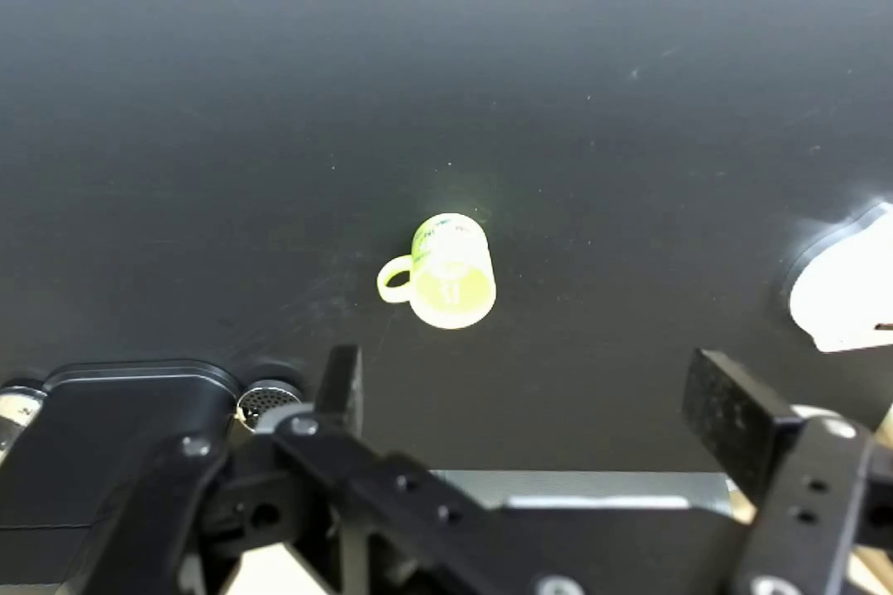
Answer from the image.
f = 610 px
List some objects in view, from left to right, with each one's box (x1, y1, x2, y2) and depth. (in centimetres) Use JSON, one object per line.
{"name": "round metal mesh object", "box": [236, 380, 301, 431], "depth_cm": 78.7}
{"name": "yellow mug", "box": [377, 213, 496, 329], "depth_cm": 65.4}

